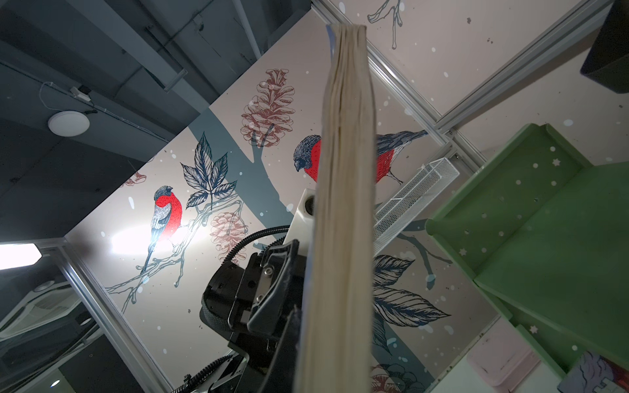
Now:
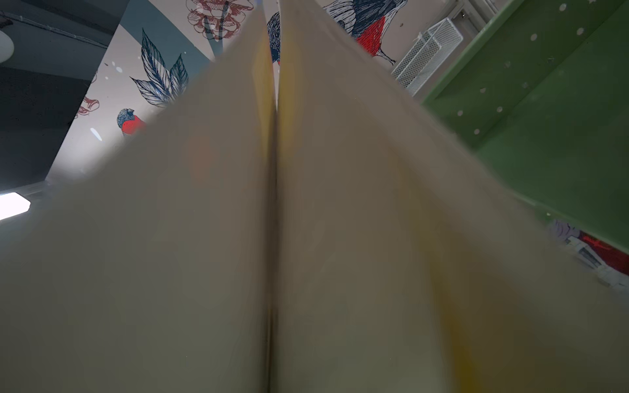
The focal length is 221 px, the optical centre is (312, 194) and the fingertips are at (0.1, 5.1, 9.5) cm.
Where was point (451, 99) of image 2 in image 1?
[457, 219]
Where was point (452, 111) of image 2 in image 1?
[459, 229]
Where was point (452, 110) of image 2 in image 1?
[460, 229]
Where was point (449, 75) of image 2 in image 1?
[454, 199]
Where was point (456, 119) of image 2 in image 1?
[464, 236]
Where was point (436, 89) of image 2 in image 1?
[444, 210]
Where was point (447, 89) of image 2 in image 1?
[453, 211]
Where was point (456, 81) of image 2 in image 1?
[461, 205]
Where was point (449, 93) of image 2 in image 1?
[455, 214]
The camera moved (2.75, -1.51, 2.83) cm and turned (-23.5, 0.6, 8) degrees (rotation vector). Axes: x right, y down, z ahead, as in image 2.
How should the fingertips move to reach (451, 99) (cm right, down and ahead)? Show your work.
In image 1: (457, 219)
Lens distortion: small
Corrected for the turn = (457, 219) rotated by (23.5, -0.6, -8) degrees = (458, 105)
Parallax in x = 458 - 451 = 7 px, too small to triangulate
Depth: about 24.8 cm
Right of the camera: about 15.6 cm
Down from the camera: about -10.0 cm
From the fingertips = (right, down, depth) - fingertips = (15.6, -10.0, 24.8) - (0.1, 5.1, 9.5) = (15.5, -15.1, 15.3) cm
Between the fingers? no
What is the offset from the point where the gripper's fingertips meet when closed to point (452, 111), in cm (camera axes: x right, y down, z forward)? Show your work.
In image 1: (459, 229)
Lens distortion: small
Corrected for the turn = (459, 229) rotated by (23.5, -0.6, -8) degrees = (458, 115)
Parallax in x = 458 - 452 = 6 px, too small to triangulate
Depth: about 25.3 cm
Right of the camera: about 16.1 cm
Down from the camera: about -8.8 cm
From the fingertips = (right, down, depth) - fingertips = (16.1, -8.8, 25.3) - (0.1, 5.1, 9.5) = (16.0, -13.9, 15.8) cm
Between the fingers? no
